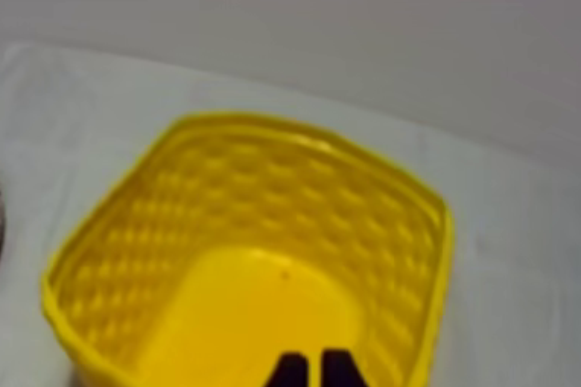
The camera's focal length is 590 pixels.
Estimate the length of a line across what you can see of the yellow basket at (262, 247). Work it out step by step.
Real span ≈ 18.2 cm
Opposite edges: (52, 262), (434, 338)
Span in the image = √((434 - 52)² + (338 - 262)²) = 389 px
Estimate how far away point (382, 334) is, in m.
0.37
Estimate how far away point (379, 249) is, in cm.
39.8
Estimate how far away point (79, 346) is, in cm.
21.9
